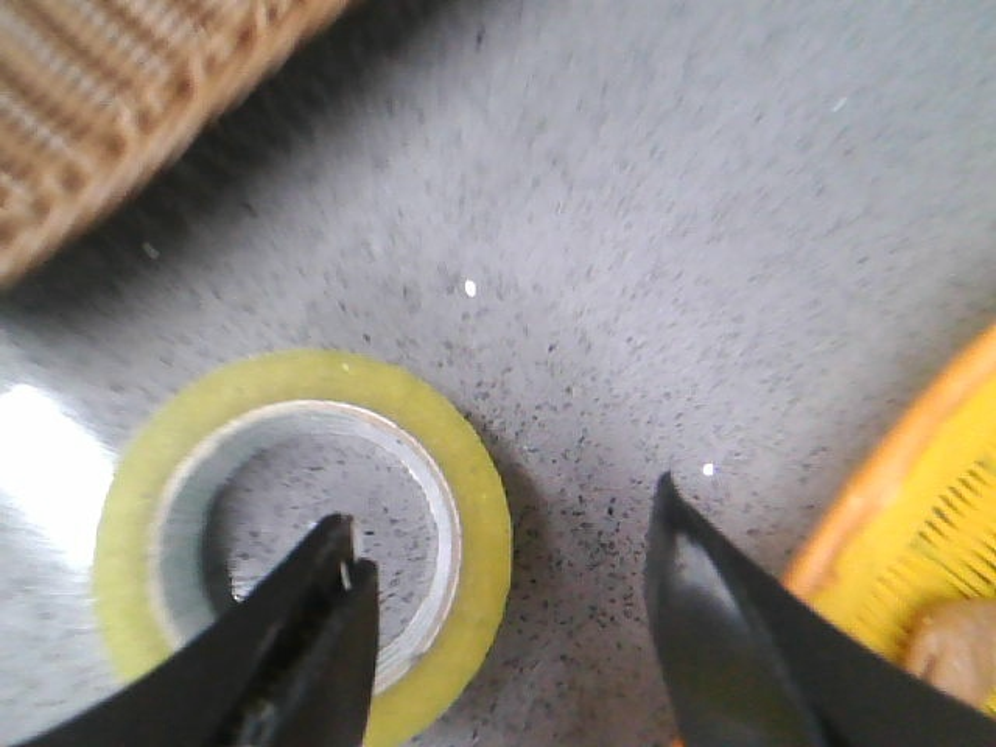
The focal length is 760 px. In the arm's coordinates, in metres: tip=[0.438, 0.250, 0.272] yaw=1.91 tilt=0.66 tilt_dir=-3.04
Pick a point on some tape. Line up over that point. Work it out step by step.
Tape: pixel (344, 385)
Spot straight below the gripper: (446, 573)
Error right in the image ≈ -0.029 m
Error up in the image ≈ 0.051 m
Image right, in the arm's axes = (cos(yaw), sin(yaw)) = (cos(1.91), sin(1.91)) = (-0.333, 0.943)
Image up, in the arm's axes = (-sin(yaw), cos(yaw)) = (-0.943, -0.333)
Move = error right · image right + error up · image up = -0.029 · (-0.333, 0.943) + 0.051 · (-0.943, -0.333) = (-0.038, -0.044) m
New position = tip + move = (0.438, 0.250) + (-0.038, -0.044) = (0.400, 0.206) m
Distance to move = √((-0.038)² + (-0.044)²) = 0.058 m
Lined up to begin with (within 0.02 m)? 0.058 ≥ 0.02, so no
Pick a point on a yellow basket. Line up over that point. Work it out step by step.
Yellow basket: pixel (904, 543)
Spot straight below the gripper: (446, 573)
Error right in the image ≈ 0.163 m
Error up in the image ≈ 0.009 m
Image right, in the arm's axes = (cos(yaw), sin(yaw)) = (cos(1.91), sin(1.91)) = (-0.333, 0.943)
Image up, in the arm's axes = (-sin(yaw), cos(yaw)) = (-0.943, -0.333)
Move = error right · image right + error up · image up = 0.163 · (-0.333, 0.943) + 0.009 · (-0.943, -0.333) = (-0.063, 0.151) m
New position = tip + move = (0.438, 0.250) + (-0.063, 0.151) = (0.375, 0.401) m
Distance to move = √((-0.063)² + 0.151²) = 0.164 m
Lined up to begin with (within 0.02 m)? 0.164 ≥ 0.02, so no
